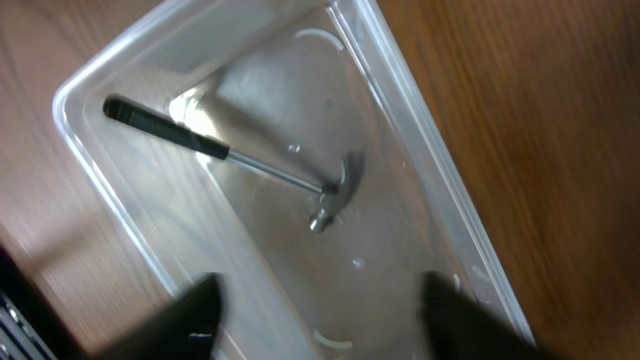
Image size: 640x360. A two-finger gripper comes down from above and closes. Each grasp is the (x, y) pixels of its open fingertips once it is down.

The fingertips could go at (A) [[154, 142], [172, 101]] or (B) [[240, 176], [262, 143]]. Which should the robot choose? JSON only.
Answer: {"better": "A", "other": "misses"}

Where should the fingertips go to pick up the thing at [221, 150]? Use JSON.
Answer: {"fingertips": [[164, 149], [186, 110]]}

